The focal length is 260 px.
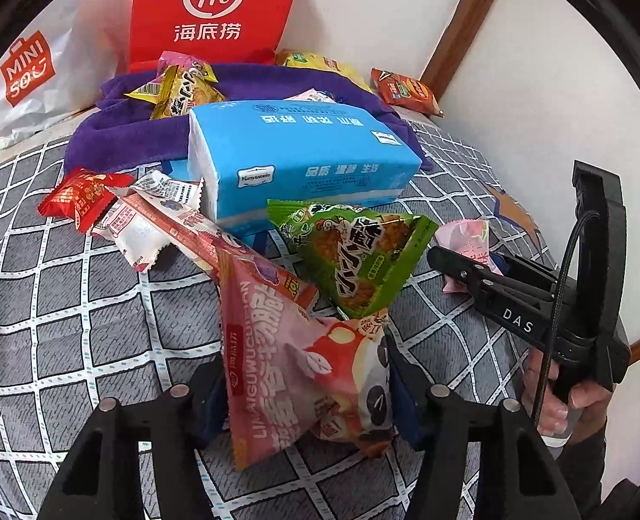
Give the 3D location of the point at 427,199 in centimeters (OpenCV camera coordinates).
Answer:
(11.4, -6.4, 25.4)

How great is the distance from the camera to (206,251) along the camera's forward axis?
0.362ft

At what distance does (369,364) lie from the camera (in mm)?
87

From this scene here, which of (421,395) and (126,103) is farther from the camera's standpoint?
(126,103)

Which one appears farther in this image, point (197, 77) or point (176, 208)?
point (197, 77)

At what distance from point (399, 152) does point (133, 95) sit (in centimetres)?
27.4

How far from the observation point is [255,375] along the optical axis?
0.074 m

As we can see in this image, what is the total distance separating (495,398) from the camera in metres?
0.143

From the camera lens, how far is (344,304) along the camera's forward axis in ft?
0.446

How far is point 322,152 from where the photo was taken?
0.453 ft

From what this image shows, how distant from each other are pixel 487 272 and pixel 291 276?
125mm

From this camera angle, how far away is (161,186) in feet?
0.447

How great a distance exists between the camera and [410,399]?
0.072 m

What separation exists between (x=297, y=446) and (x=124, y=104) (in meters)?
0.290

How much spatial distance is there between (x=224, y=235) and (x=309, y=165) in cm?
5.7

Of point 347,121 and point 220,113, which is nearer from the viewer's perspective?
point 220,113

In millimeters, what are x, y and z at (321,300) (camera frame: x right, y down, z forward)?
(1, 23, 146)
